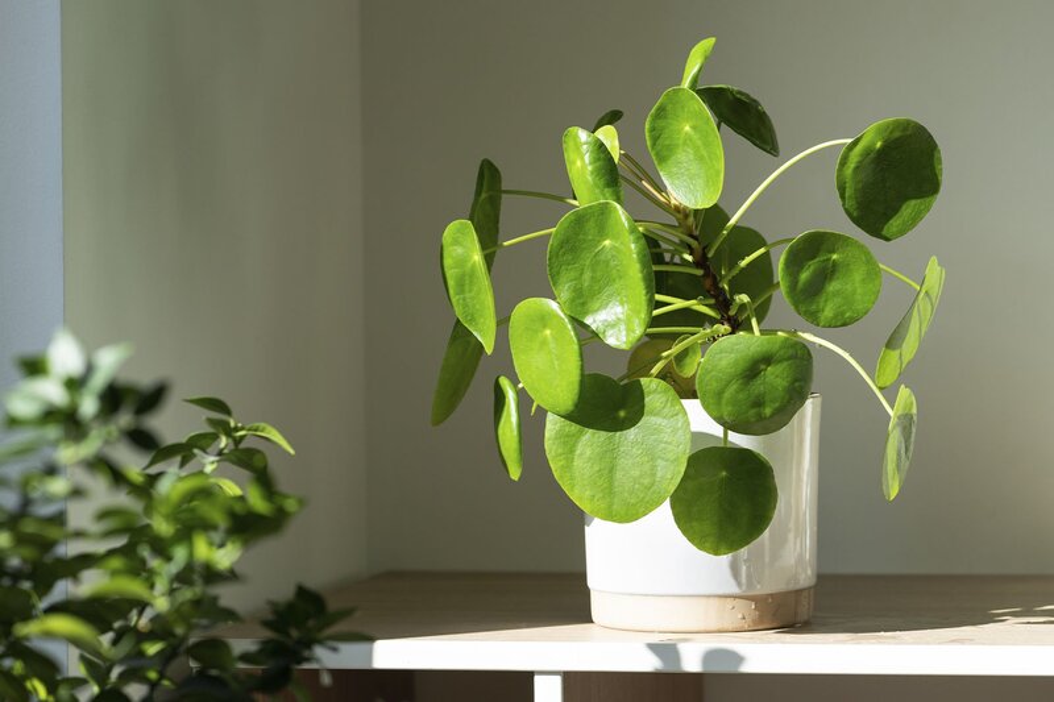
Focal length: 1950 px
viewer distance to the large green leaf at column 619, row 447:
103.6 centimeters
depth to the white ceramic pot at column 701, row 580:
110.1 centimeters
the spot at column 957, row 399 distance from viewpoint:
146.6 centimeters
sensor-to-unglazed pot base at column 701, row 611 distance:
110.3 centimeters
